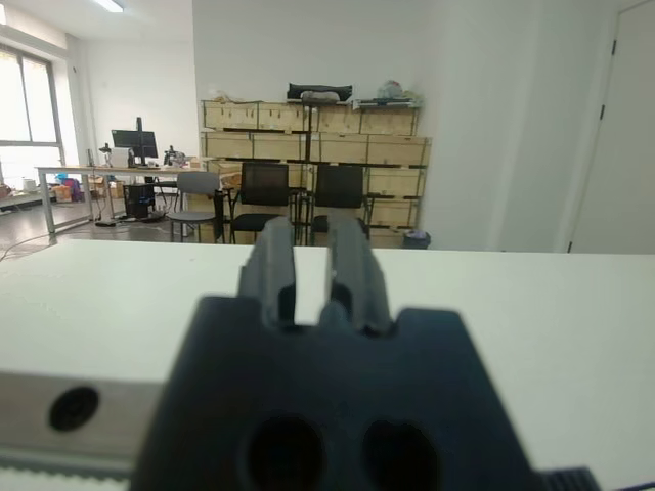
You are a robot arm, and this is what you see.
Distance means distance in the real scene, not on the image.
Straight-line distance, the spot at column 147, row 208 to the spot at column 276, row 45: 2.06 m.
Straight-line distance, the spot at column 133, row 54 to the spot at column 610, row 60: 4.84 m.
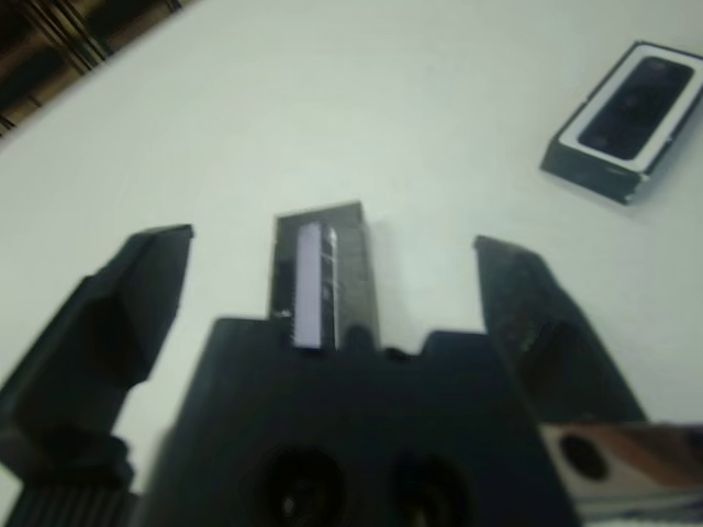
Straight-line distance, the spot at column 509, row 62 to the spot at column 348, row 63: 0.13 m.
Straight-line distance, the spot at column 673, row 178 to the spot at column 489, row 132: 0.10 m.
